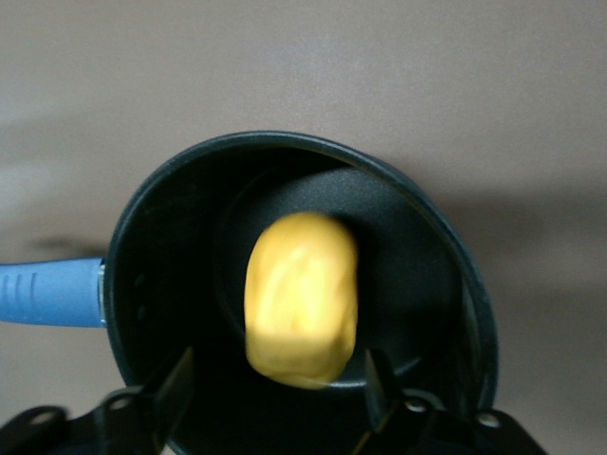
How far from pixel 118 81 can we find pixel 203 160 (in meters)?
0.144

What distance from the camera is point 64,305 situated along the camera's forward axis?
0.181m

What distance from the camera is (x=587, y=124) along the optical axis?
17.2 centimetres

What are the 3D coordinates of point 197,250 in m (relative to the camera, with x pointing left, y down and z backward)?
(0.063, 0.013, -0.215)

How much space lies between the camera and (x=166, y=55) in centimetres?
22.9

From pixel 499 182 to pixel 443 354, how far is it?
96mm

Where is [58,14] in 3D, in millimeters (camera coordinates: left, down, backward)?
(168, -145, -247)

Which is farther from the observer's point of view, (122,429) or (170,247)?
(170,247)

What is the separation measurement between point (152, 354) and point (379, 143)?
6.50 inches

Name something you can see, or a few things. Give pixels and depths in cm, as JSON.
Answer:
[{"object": "potato", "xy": [302, 299], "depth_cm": 16.1}, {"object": "handle", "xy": [47, 295], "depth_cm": 18.0}, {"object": "pot", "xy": [153, 238], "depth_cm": 18.1}]

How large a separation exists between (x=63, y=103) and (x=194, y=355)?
8.00 inches

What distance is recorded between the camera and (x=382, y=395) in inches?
4.60

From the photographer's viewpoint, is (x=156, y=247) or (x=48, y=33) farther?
(x=48, y=33)

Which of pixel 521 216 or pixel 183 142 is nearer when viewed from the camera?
pixel 521 216

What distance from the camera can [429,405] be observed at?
0.111m

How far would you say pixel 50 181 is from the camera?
278mm

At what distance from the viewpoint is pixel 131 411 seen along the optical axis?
4.21 inches

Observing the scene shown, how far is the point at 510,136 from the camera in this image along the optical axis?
18.2 cm
